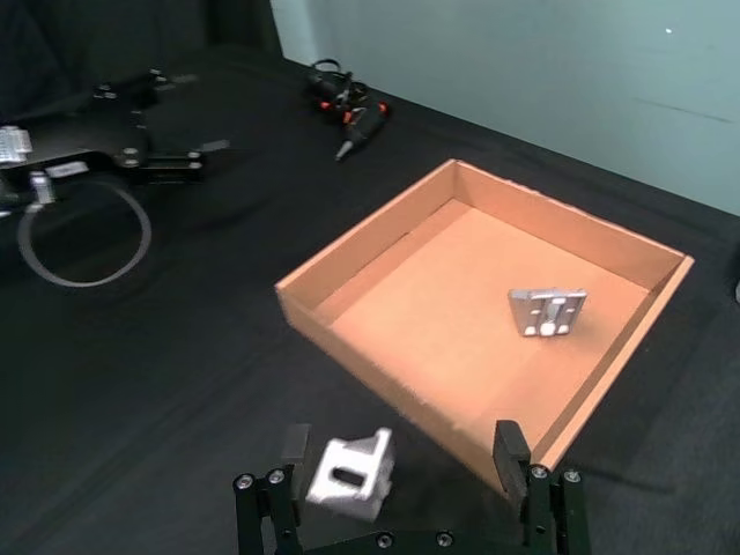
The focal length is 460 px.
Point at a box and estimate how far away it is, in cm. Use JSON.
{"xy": [401, 300], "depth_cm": 34.6}
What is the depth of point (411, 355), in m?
0.310
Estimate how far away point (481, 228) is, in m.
0.396
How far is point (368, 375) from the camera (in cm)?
28.3
